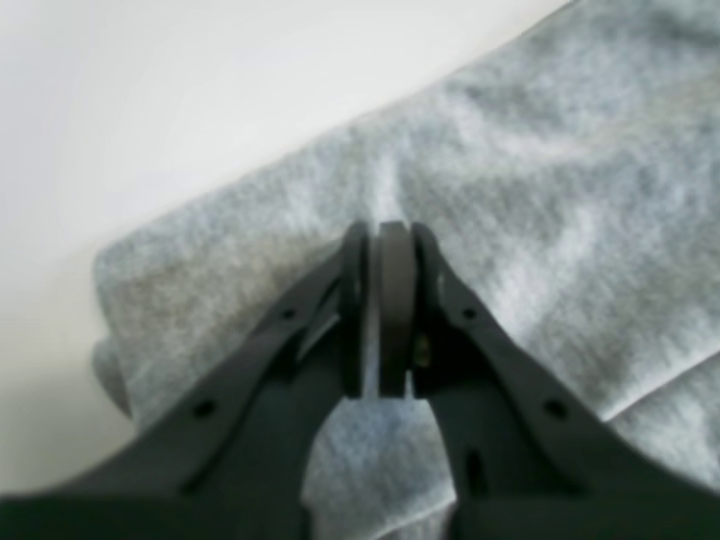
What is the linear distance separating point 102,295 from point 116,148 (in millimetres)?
52

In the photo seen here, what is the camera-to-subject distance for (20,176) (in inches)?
6.25

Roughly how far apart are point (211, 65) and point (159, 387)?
10.8 centimetres

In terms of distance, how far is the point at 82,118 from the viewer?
15.1 centimetres

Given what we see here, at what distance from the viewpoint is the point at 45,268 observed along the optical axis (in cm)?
15.7

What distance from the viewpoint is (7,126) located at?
159 mm

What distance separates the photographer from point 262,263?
0.134 metres

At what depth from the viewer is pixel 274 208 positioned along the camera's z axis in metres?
0.133

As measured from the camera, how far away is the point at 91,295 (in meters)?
0.152

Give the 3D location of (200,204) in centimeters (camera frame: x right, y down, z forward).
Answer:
(-5.3, -2.2, 13.9)

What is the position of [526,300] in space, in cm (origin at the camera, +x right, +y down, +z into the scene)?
(4.9, 0.9, 11.7)

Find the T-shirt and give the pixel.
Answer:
(610, 188)

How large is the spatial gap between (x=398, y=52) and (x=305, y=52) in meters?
0.030

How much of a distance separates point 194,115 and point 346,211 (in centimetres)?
6.2

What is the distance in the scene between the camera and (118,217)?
0.148m
